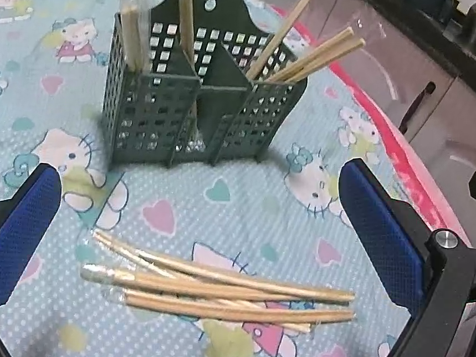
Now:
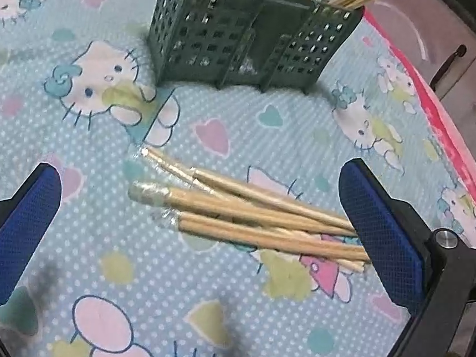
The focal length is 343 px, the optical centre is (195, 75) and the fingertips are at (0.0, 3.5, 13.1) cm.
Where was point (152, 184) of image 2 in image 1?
[100, 267]
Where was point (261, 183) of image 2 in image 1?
[205, 259]
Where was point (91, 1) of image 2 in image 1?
[49, 86]
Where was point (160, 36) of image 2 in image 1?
[108, 124]
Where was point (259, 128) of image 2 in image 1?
[206, 204]
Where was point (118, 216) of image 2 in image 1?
[72, 294]
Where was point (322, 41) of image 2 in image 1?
[267, 115]
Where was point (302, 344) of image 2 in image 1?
out of view
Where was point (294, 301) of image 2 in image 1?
out of view
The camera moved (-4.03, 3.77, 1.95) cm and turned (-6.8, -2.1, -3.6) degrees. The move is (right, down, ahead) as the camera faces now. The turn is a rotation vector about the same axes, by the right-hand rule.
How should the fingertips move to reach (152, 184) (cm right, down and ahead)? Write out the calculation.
Match in image 1: (100, 267)
Lens distortion: too large to triangulate
Depth ≈ 21.4 cm
Right of the camera ≈ -2.8 cm
Down from the camera ≈ 7.2 cm
Offset = (right, down, depth) - fingertips = (-2.8, 7.2, 21.4) - (0.0, 3.5, 13.1) = (-2.8, 3.7, 8.3) cm
Between the fingers? no
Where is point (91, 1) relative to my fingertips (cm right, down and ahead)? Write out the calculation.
Match in image 1: (49, 86)
Lens distortion: too large to triangulate
Depth ≈ 34.8 cm
Right of the camera ≈ -11.0 cm
Down from the camera ≈ -7.8 cm
Offset = (right, down, depth) - fingertips = (-11.0, -7.8, 34.8) - (0.0, 3.5, 13.1) = (-11.0, -11.3, 21.7) cm
Between the fingers? no
